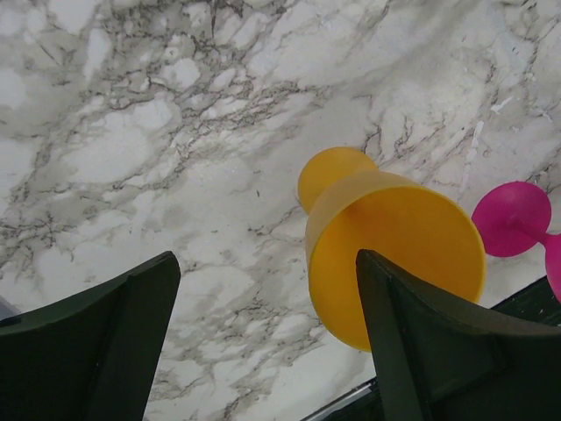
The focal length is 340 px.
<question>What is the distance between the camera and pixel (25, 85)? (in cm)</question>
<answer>That's 28.3 cm.</answer>
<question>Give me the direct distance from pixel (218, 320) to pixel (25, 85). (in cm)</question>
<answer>27.2 cm or so.</answer>
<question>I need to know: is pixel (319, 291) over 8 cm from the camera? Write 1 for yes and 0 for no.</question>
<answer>1</answer>
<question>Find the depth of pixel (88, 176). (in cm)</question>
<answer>30.7 cm.</answer>
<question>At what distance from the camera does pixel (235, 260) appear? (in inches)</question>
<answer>About 13.1 in from the camera.</answer>
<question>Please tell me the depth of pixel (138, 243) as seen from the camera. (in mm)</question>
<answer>About 327 mm from the camera.</answer>
